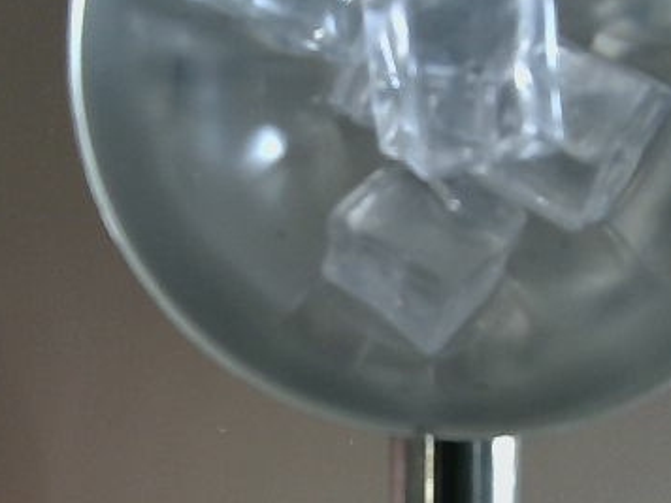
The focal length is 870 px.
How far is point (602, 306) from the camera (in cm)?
10.7
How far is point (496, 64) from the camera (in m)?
0.097
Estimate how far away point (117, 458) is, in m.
0.336
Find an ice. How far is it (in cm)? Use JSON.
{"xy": [425, 260], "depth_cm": 9.8}
